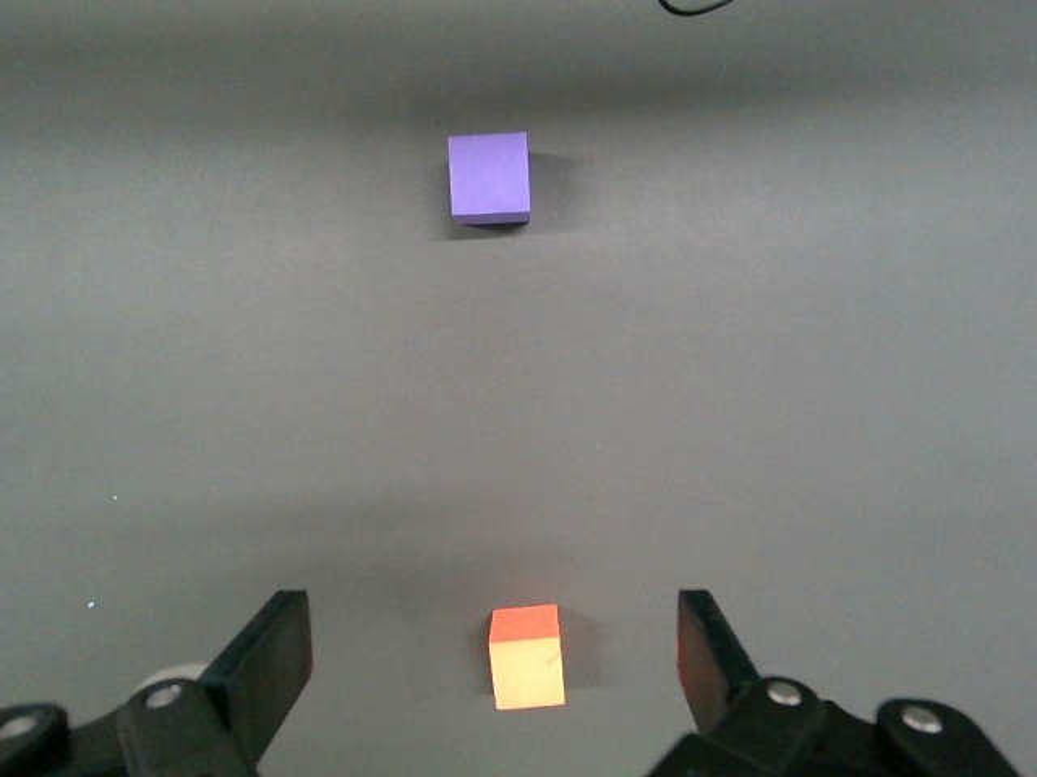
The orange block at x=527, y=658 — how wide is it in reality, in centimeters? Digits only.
6.3
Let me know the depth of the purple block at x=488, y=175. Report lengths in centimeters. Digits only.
49.0
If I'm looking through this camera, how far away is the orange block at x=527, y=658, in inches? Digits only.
21.3
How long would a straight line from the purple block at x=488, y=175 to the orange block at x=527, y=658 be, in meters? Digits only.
0.404
